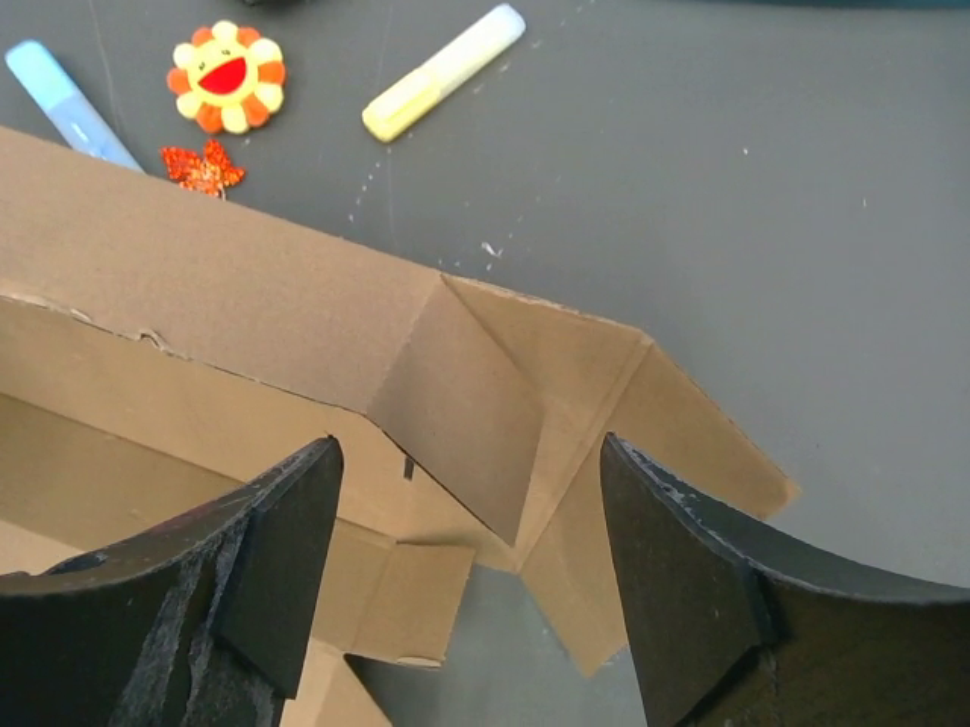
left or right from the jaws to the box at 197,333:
left
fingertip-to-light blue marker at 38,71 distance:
37.1 cm
